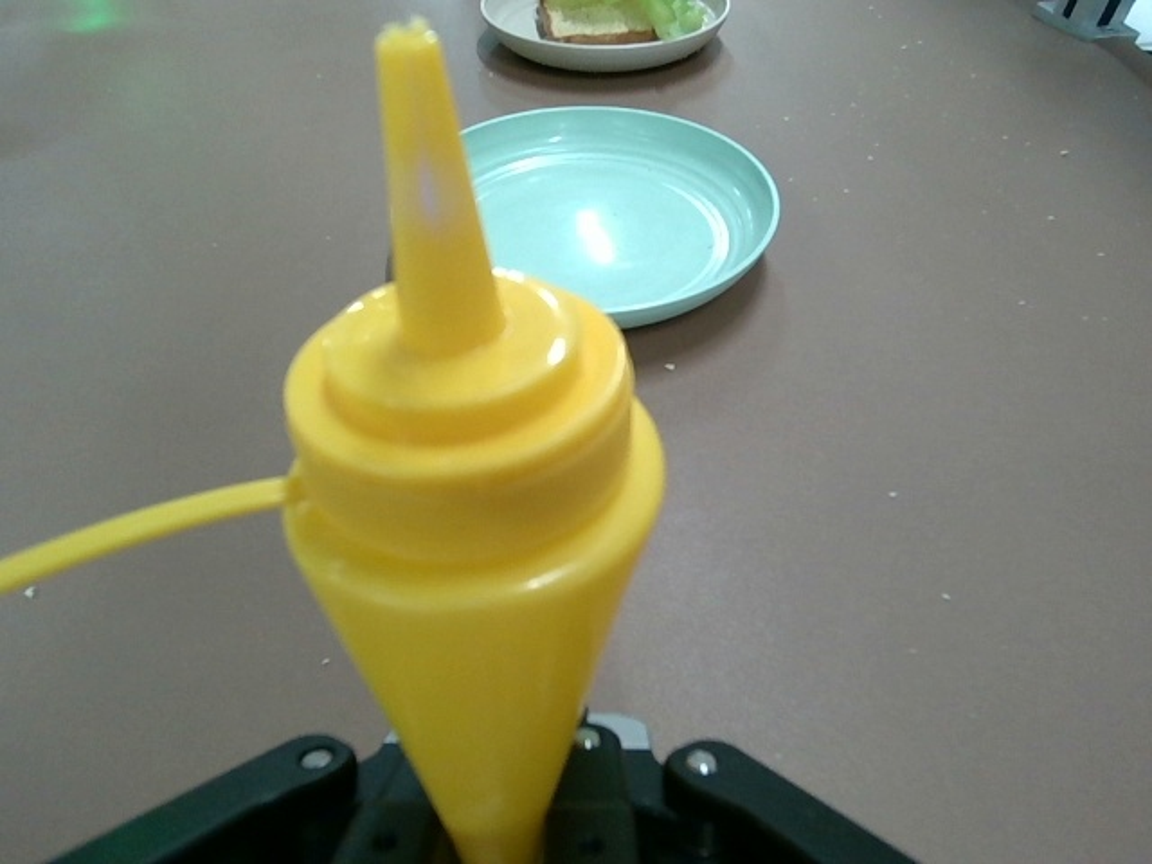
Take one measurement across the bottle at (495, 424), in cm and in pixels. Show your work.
Actual size ≈ 4.2 cm
Endpoints: (288, 541), (627, 351)
Apparent size = √((627 − 288)² + (541 − 351)²) = 389 px
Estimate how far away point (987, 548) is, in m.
0.247
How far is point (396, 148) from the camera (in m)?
0.065
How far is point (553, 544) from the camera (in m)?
0.071
